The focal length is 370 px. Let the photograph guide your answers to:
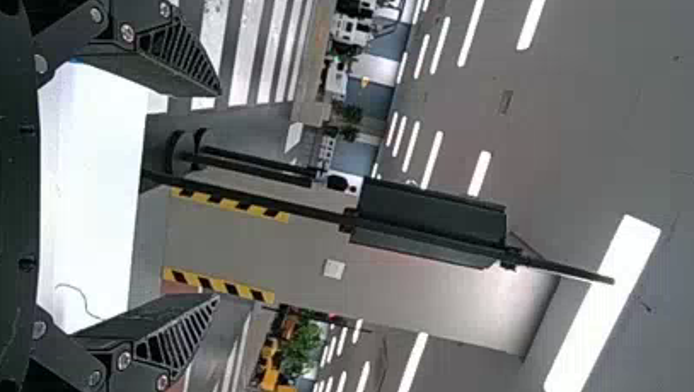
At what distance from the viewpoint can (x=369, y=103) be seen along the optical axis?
11.019 m

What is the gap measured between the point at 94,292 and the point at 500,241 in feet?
5.234

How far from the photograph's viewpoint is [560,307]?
2.361m

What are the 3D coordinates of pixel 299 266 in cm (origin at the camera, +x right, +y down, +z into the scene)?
(-31.1, 46.2, 240.8)

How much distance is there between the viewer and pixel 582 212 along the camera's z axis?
243.8 cm

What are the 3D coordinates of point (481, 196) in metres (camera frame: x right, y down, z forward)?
(1.501, 0.010, 4.098)

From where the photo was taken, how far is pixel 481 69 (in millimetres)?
5023

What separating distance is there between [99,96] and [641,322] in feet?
7.626

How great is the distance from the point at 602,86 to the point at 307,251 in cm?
231.6

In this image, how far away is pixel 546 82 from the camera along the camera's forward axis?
3265mm

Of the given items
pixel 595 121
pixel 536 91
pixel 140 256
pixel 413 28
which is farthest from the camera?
pixel 413 28

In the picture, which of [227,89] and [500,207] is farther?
[227,89]

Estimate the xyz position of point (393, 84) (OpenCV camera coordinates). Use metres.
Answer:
(1.357, -3.298, 10.866)

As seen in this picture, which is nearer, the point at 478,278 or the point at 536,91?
the point at 478,278

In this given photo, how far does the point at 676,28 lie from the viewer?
202.2 cm

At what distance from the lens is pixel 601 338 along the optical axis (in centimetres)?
199.1

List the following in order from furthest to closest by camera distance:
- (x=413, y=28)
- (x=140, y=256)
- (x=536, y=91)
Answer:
(x=413, y=28), (x=536, y=91), (x=140, y=256)

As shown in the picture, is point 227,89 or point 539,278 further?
point 227,89

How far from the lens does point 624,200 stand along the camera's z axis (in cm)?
210.6

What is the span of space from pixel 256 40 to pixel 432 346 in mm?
3795

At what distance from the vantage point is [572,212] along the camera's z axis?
2541mm

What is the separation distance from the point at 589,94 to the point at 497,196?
136.6 centimetres

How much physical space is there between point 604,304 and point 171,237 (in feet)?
8.534
